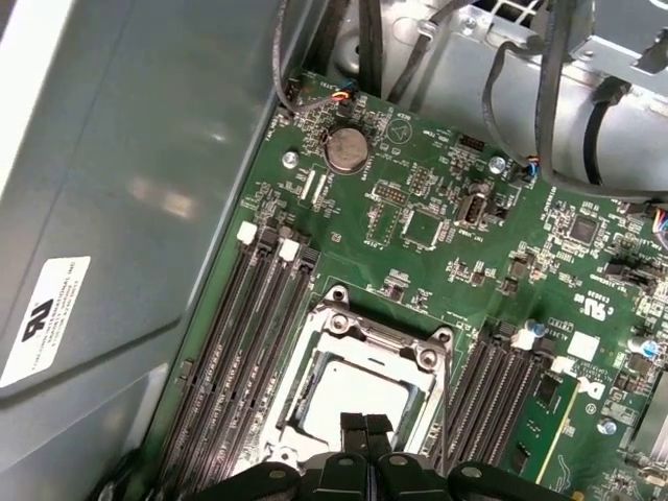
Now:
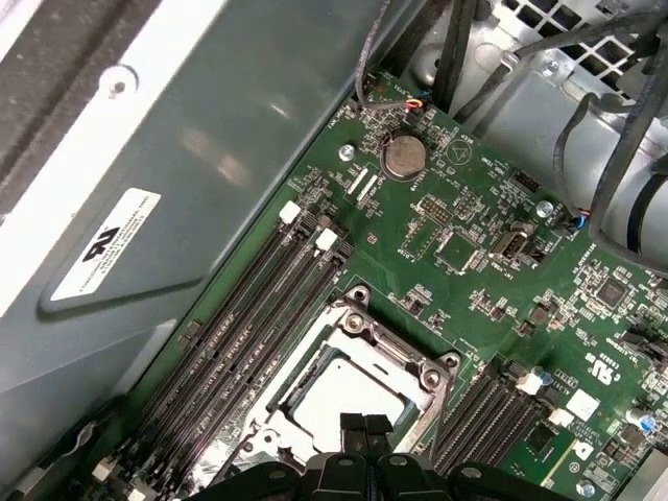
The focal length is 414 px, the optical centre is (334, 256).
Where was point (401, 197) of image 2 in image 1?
[354, 190]
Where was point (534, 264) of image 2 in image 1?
[501, 221]
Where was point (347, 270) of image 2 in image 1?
[320, 274]
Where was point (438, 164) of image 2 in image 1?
[382, 148]
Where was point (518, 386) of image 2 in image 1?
[513, 345]
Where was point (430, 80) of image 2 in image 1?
[356, 68]
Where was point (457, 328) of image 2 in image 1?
[442, 302]
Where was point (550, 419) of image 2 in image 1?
[552, 368]
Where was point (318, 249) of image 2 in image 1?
[285, 261]
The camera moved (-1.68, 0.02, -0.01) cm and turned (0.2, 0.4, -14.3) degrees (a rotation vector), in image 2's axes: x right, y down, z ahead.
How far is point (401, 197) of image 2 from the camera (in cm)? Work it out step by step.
In image 1: (354, 190)
Lens distortion: small
Without the rotation = (354, 190) rotated by (-0.2, -0.4, 14.3) degrees = (367, 198)
Parallax in x = 367 - 401 = -34 px
Pixels from centre = 367 - 334 = 33 px
Depth = (focal length · move right - pixels from centre · move ahead) / parallax = (414 · (-1.68) - 33 · (-0.01)) / (-34) = (-695.52 - (-0.33)) / (-34) = -695.19 / (-34) = 20.4 cm
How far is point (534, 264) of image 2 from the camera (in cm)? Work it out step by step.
In image 1: (501, 221)
Lens distortion: small
Without the rotation = (501, 221) rotated by (-0.2, -0.4, 14.3) degrees = (501, 264)
Parallax in x = 501 - 534 = -33 px
Pixels from centre = 501 - 334 = 167 px
Depth = (focal length · move right - pixels from centre · move ahead) / parallax = (414 · (-1.68) - 167 · (-0.01)) / (-33) = (-695.52 - (-1.67)) / (-33) = -693.85 / (-33) = 21.0 cm
